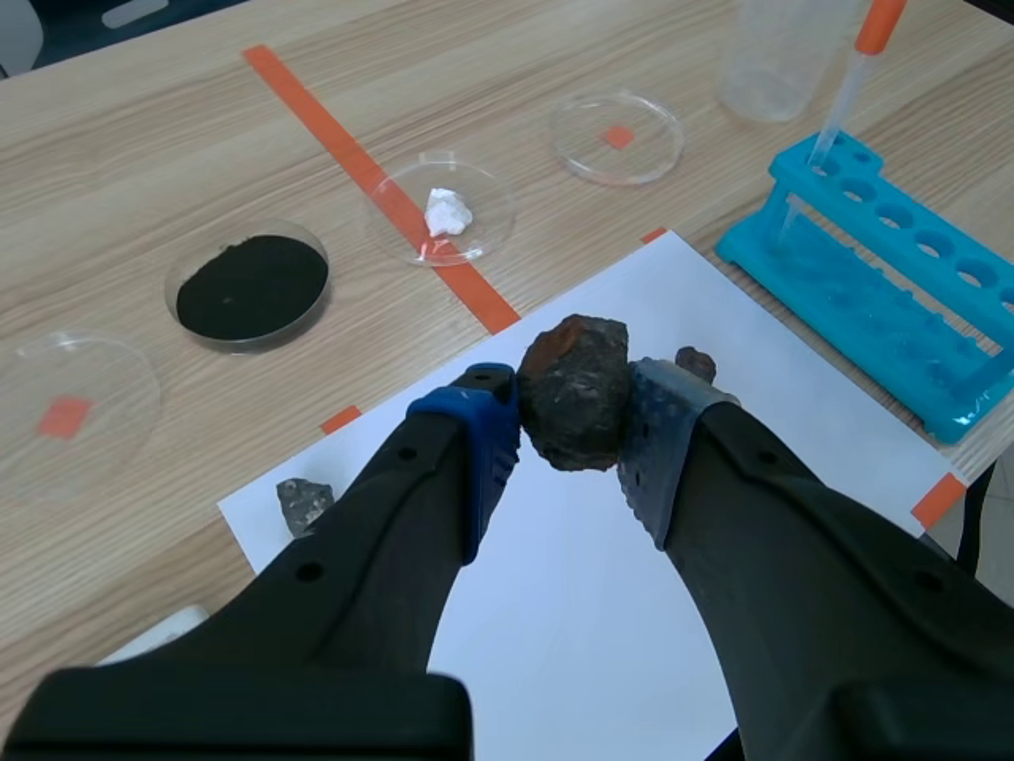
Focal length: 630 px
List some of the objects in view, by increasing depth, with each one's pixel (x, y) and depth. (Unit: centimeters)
1. white paper sheet: [567, 634], 26.1 cm
2. plastic pipette with orange cap: [835, 124], 28.8 cm
3. clear petri dish: [76, 408], 30.8 cm
4. blue test tube rack: [941, 374], 31.3 cm
5. clear petri dish: [260, 286], 34.6 cm
6. black powder: [259, 286], 34.6 cm
7. white powder: [447, 213], 36.5 cm
8. clear petri dish: [393, 203], 38.7 cm
9. clear plastic cup: [778, 53], 40.3 cm
10. clear petri dish: [618, 138], 42.5 cm

